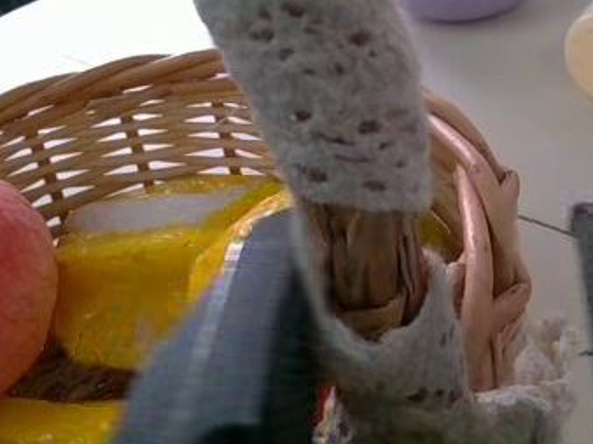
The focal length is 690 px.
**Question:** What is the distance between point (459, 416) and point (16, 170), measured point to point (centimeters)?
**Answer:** 20.1 cm

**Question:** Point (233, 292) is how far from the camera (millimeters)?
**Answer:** 71 mm

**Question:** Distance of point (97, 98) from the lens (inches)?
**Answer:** 9.6 in

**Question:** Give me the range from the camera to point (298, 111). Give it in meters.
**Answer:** 0.066 m

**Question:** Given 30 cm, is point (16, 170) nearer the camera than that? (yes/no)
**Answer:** Yes

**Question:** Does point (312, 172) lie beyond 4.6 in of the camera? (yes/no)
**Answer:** No

